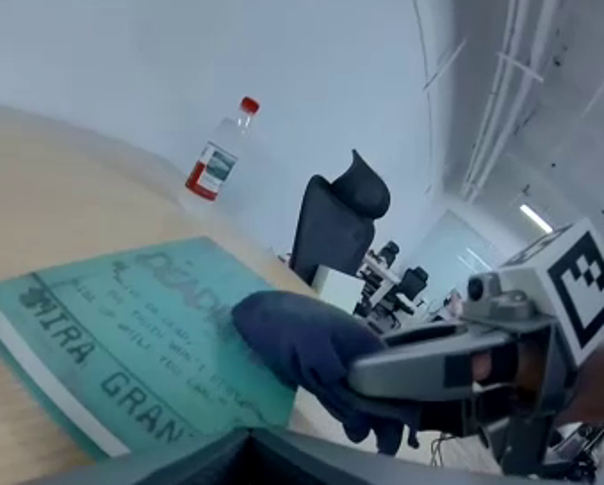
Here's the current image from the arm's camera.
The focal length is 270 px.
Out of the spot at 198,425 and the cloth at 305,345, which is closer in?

spot at 198,425

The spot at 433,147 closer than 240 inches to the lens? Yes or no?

Yes.

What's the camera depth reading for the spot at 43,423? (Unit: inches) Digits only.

2.7

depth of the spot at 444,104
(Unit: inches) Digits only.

88.3

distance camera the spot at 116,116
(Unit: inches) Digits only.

24.4

